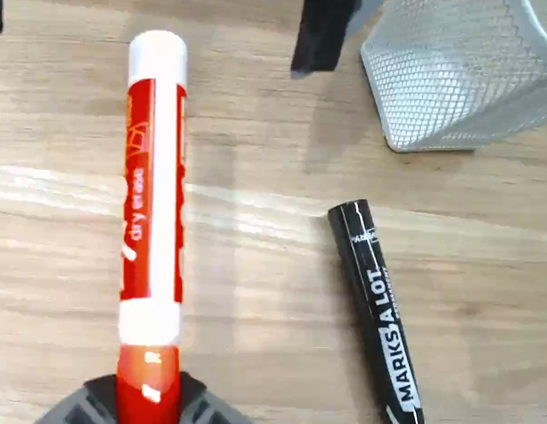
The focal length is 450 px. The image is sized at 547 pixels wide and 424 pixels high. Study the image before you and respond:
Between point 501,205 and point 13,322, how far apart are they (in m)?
0.274

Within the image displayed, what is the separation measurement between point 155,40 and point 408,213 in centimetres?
17.1

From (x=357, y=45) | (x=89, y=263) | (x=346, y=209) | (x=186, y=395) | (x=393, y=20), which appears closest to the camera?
(x=186, y=395)

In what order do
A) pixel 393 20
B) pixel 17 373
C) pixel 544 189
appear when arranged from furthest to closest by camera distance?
1. pixel 544 189
2. pixel 393 20
3. pixel 17 373

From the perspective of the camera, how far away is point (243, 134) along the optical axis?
9.16 inches

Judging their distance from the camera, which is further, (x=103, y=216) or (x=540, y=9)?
(x=540, y=9)

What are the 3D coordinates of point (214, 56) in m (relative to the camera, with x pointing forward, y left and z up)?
(0.242, 0.029, 0.084)

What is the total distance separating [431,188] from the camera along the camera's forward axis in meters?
0.266

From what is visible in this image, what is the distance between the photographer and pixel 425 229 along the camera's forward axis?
0.256 metres

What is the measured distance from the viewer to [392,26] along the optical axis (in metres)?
0.244

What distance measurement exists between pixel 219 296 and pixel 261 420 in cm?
5.9

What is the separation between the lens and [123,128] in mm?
210

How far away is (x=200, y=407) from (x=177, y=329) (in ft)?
0.071

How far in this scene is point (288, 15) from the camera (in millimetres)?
269

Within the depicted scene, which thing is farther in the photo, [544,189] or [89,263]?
[544,189]

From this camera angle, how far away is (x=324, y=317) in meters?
0.218

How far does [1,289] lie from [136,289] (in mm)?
101

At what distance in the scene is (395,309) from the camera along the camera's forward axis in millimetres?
212

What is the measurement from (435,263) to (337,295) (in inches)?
2.44

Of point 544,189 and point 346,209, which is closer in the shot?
point 346,209

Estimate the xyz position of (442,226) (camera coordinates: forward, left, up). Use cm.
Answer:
(26.1, -9.2, -0.7)

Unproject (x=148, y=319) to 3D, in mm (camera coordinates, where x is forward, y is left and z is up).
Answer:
(104, 29, -25)

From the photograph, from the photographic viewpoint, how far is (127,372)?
3.93 inches
